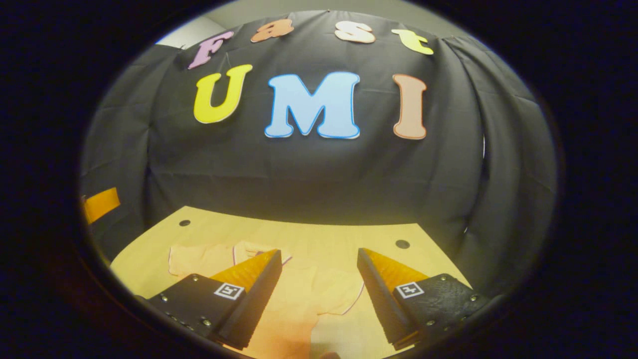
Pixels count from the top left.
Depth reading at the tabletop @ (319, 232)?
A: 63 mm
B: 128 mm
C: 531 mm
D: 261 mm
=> C
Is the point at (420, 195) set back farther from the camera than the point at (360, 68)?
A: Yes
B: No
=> A
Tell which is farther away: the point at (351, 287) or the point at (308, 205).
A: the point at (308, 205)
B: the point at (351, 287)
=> A
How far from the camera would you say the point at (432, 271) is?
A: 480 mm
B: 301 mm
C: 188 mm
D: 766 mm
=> B
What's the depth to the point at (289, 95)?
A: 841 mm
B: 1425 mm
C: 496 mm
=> C
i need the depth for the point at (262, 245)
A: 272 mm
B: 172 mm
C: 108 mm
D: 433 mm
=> D
